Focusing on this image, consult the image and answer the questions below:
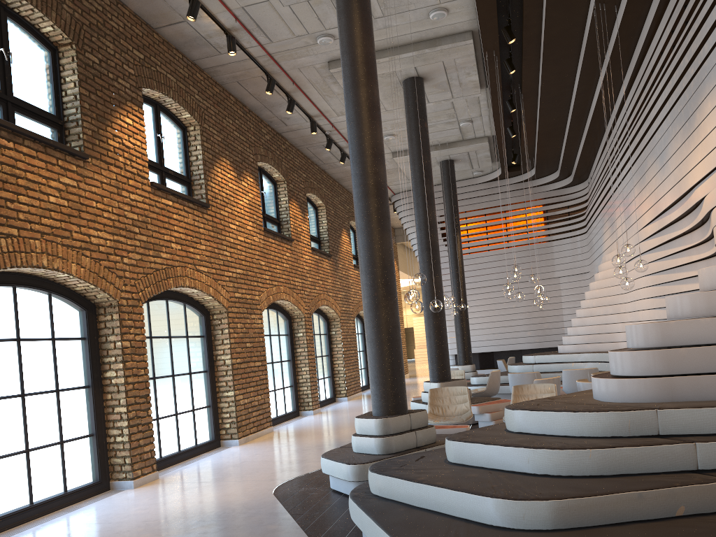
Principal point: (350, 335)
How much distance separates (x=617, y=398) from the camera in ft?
13.9

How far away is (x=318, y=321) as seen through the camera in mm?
15896

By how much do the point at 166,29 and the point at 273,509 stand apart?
22.6 ft

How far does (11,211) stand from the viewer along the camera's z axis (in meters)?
5.88

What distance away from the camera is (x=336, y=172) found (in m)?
16.6

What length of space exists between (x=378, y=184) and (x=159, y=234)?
3.48 meters

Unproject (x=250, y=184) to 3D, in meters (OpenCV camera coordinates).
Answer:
(-1.87, -2.80, 11.50)

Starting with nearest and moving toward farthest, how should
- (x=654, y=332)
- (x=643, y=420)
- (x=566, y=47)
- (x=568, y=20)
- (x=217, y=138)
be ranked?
(x=643, y=420) < (x=654, y=332) < (x=568, y=20) < (x=566, y=47) < (x=217, y=138)

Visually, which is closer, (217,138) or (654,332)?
(654,332)

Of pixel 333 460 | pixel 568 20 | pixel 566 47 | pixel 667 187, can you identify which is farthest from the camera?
pixel 566 47

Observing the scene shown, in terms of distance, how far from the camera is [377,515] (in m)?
3.92

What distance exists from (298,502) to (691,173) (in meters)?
5.52

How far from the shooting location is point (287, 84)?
10.8 meters

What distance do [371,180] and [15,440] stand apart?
4.44 meters

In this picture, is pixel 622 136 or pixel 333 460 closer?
pixel 333 460

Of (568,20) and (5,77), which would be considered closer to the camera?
(5,77)

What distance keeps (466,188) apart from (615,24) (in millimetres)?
10093

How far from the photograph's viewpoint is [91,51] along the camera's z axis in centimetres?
731

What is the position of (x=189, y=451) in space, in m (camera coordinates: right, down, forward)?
(-2.40, 1.73, 9.18)

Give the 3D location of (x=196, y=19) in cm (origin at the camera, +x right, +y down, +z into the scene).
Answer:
(-213, -436, 851)

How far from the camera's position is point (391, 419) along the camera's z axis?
244 inches

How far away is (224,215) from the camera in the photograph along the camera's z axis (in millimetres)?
10298

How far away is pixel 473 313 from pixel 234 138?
10242mm
